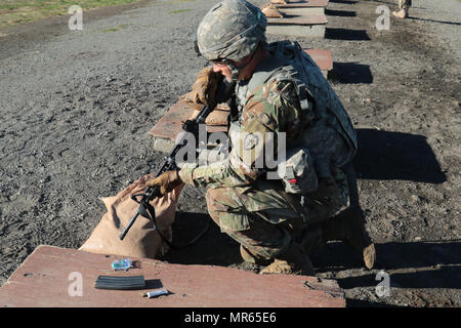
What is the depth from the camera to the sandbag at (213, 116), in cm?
435.9
